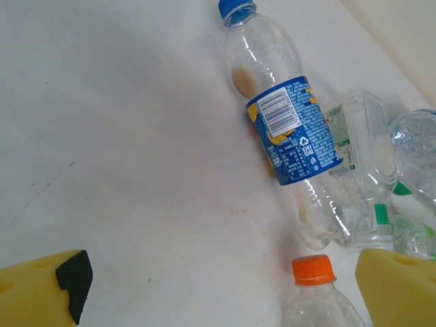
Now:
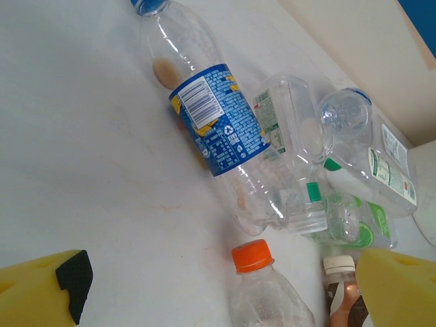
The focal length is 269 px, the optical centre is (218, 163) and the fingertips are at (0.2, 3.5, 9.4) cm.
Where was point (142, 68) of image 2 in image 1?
[221, 75]
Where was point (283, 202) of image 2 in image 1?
[348, 221]
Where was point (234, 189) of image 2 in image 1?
[297, 200]
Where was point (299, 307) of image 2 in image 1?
out of view
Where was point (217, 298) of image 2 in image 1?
[272, 306]
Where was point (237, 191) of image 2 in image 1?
[299, 203]
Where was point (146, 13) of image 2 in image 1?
[232, 24]
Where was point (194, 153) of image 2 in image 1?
[263, 160]
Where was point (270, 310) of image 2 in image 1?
out of view
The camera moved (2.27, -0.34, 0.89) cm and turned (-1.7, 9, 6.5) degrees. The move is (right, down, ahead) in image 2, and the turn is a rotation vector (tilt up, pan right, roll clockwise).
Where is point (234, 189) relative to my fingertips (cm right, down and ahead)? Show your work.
Match in image 1: (297, 200)
Lens distortion: too large to triangulate
Estimated depth ≈ 21.3 cm
Right of the camera = (x − centre x) × depth / focal length = (234 − 218) × 21.3 / 269 = 1.3 cm
Down from the camera = (y − centre y) × depth / focal length = (189 − 163) × 21.3 / 269 = 2.1 cm
Offset = (right, down, depth) − fingertips = (1.3, 2.1, 21.3) − (0.2, 3.5, 9.4) = (1.1, -1.4, 11.9) cm
Between the fingers? no
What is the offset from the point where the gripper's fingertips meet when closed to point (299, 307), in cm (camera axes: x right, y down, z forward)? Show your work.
Match in image 1: out of view, so can't triangulate
Estimated depth ≈ 19.5 cm
Right of the camera ≈ 5.9 cm
Down from the camera ≈ 10.6 cm
Offset = (right, down, depth) − fingertips = (5.9, 10.6, 19.5) − (0.2, 3.5, 9.4) = (5.7, 7.1, 10.1) cm
Between the fingers? no
